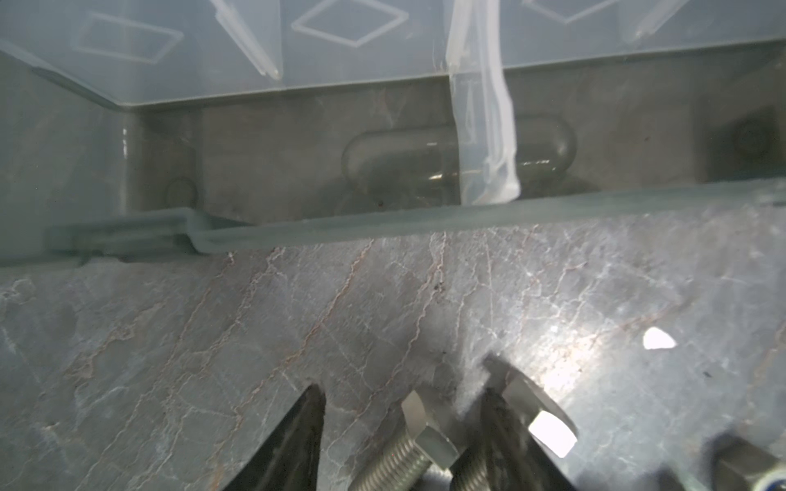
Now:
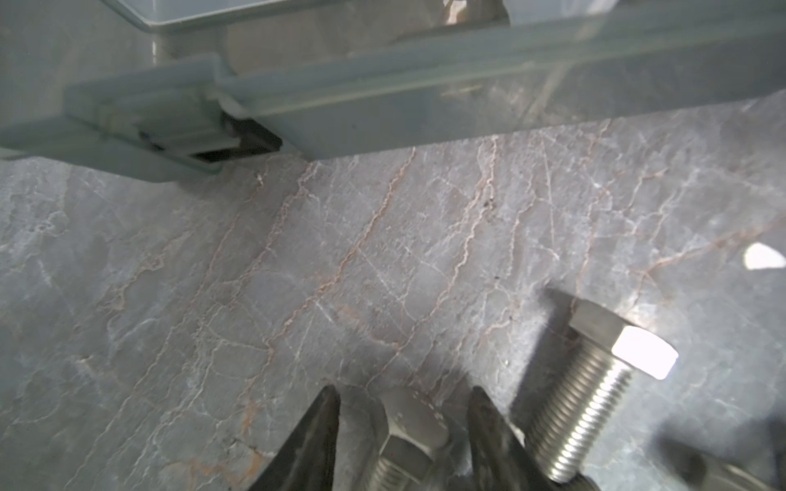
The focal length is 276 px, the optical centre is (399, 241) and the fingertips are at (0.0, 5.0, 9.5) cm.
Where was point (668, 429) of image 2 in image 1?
[581, 483]
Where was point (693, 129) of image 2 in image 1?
[607, 229]
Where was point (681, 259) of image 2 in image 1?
[595, 339]
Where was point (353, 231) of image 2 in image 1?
[318, 308]
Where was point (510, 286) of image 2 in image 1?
[455, 360]
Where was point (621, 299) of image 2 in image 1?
[546, 372]
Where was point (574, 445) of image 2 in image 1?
out of view
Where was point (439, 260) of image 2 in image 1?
[394, 335]
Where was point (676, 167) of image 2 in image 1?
[593, 261]
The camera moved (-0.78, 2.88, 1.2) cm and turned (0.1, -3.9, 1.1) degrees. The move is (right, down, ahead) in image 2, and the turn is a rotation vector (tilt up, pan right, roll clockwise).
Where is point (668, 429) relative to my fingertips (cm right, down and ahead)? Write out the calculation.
Match in image 1: (581, 483)
Lens distortion: small, but non-square pixels can throw off triangulation
Estimated depth ~ 8.7 cm
Right of the camera ~ 8.5 cm
Down from the camera ~ 5.6 cm
From the fingertips = (right, down, depth) - fingertips = (8.5, 5.6, 8.7) - (0.0, 5.0, 9.5) = (8.5, 0.6, -0.8) cm
Would closing now pinch that exact spot? no
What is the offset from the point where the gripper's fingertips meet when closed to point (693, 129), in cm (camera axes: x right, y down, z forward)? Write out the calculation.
Match in image 1: (607, 229)
Lens distortion: small
Corrected for the turn = (607, 229) rotated by (-0.1, 3.9, -1.1) degrees = (638, 224)
Disparity in y = 224 - 129 = 95 px
Pixels from centre = 224 - 241 = -17 px
Depth = (focal length * move down - pixels from centre * move ahead) / disparity = (276 * 2.88 - (-17) * 1.2) / 95 = (794.88 - (-20.4)) / 95 = 815.28 / 95 = 8.6 cm
Right of the camera ~ 9.2 cm
Down from the camera ~ -3.3 cm
From the fingertips = (right, down, depth) - fingertips = (9.2, -3.3, 8.6) - (0.0, 5.0, 9.5) = (9.2, -8.3, -0.9) cm
Would closing now pinch that exact spot? no
